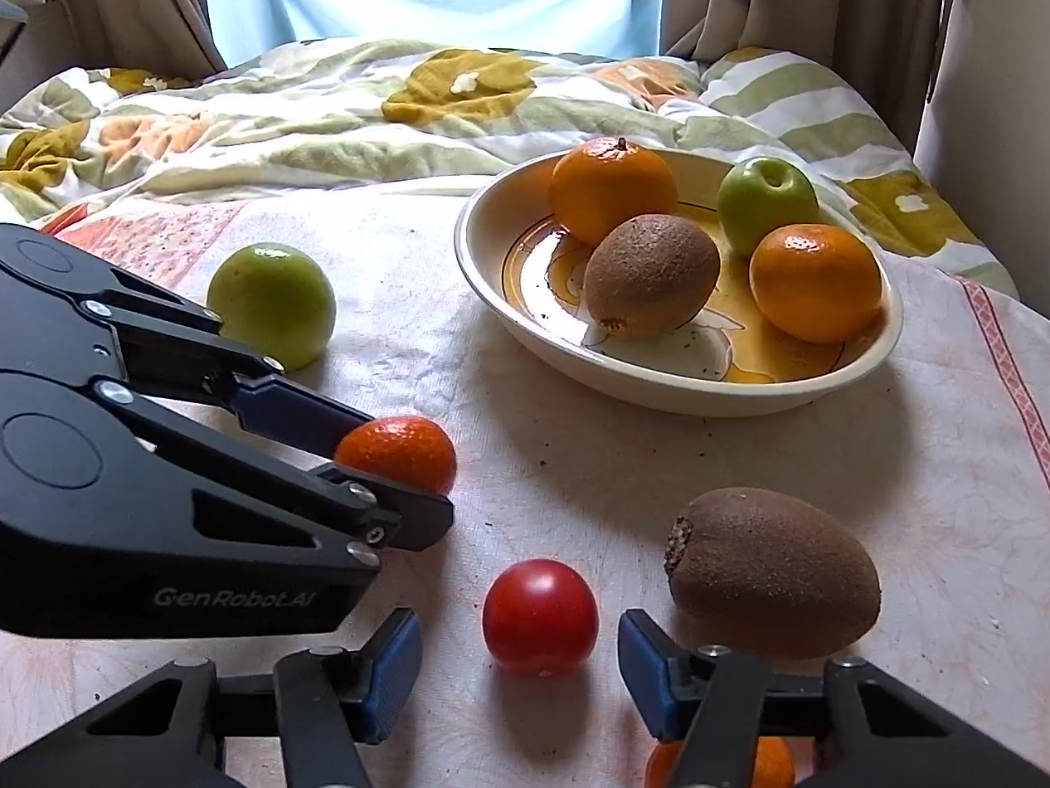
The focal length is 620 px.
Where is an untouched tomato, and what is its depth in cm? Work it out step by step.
Location: (540, 615)
Edges: (481, 617), (599, 617)
Size in pixels = 599 − 481 = 118 px
Real size ≈ 2.8 cm
Distance = focal length × real size / size in pixels = 620 × 2.8 / 118 = 14.7 cm
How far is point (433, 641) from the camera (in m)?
0.176
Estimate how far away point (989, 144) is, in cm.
76.0
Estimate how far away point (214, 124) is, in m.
0.859
